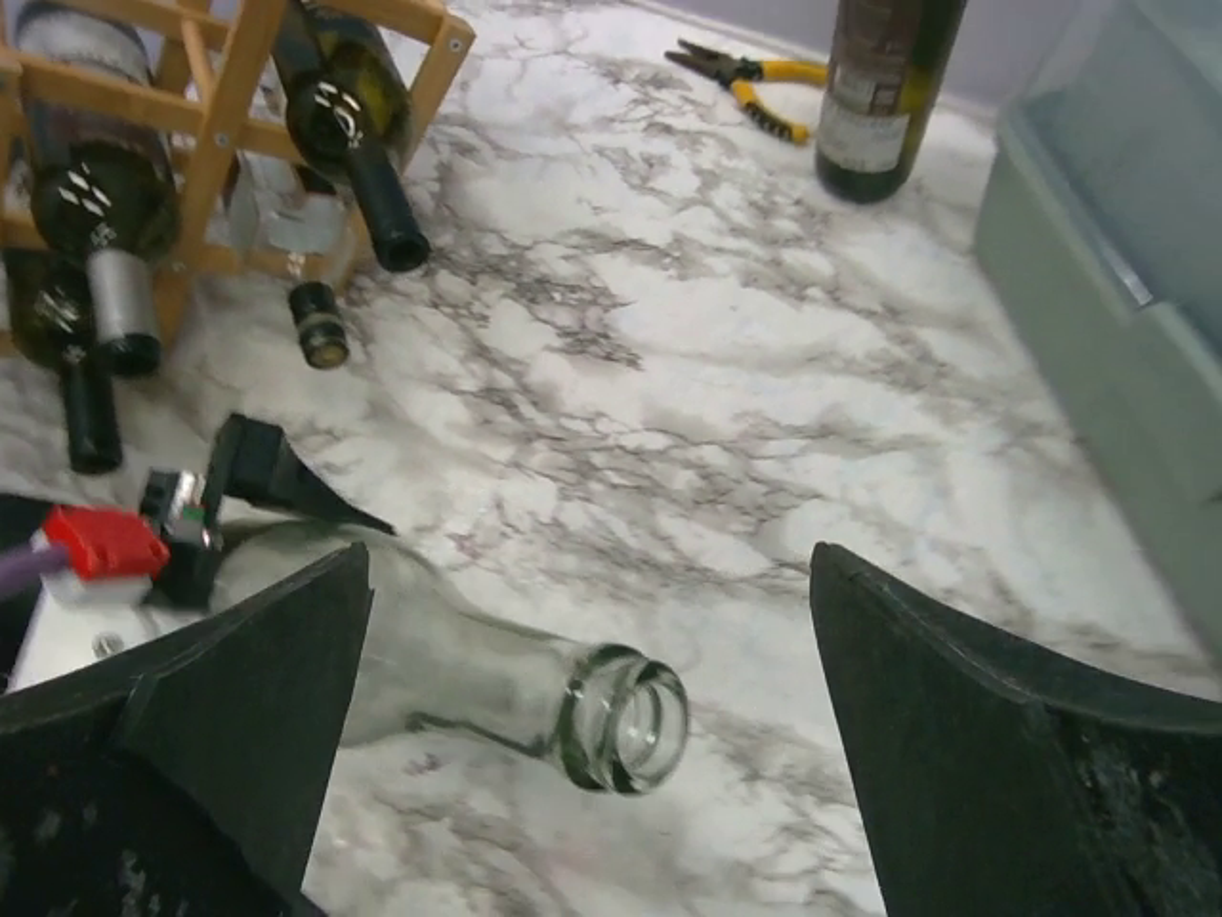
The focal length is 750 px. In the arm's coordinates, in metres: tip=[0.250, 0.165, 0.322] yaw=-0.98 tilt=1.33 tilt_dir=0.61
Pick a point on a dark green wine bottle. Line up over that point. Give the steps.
Dark green wine bottle: pixel (346, 94)
Going straight down, the gripper lands at: (669, 737)
Gap right in the picture ≈ -0.158 m
Gap up in the picture ≈ 0.326 m
Picture right, in the arm's axes = (cos(yaw), sin(yaw)) = (cos(-0.98), sin(-0.98)) = (0.557, -0.830)
Picture up, in the arm's axes = (-sin(yaw), cos(yaw)) = (0.830, 0.557)
Move = gap right × picture right + gap up × picture up = -0.158 × (0.557, -0.830) + 0.326 × (0.830, 0.557) = (0.183, 0.313) m
Goal = tip + move = (0.250, 0.165) + (0.183, 0.313) = (0.433, 0.478) m
Distance to move = √(0.183² + 0.313²) = 0.363 m
Lined up already (within 0.02 m)? 0.363 ≥ 0.02, so no
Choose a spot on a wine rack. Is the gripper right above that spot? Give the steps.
Wine rack: pixel (218, 125)
Going straight down, the gripper lands at: (669, 737)
Gap right in the picture ≈ -0.239 m
Gap up in the picture ≈ 0.323 m
Picture right, in the arm's axes = (cos(yaw), sin(yaw)) = (cos(-0.98), sin(-0.98)) = (0.557, -0.830)
Picture up, in the arm's axes = (-sin(yaw), cos(yaw)) = (0.830, 0.557)
Move = gap right × picture right + gap up × picture up = -0.239 × (0.557, -0.830) + 0.323 × (0.830, 0.557) = (0.135, 0.378) m
Goal = tip + move = (0.250, 0.165) + (0.135, 0.378) = (0.385, 0.543) m
Distance to move = √(0.135² + 0.378²) = 0.401 m
Lined up (within 0.02 m)? 0.401 ≥ 0.02, so no
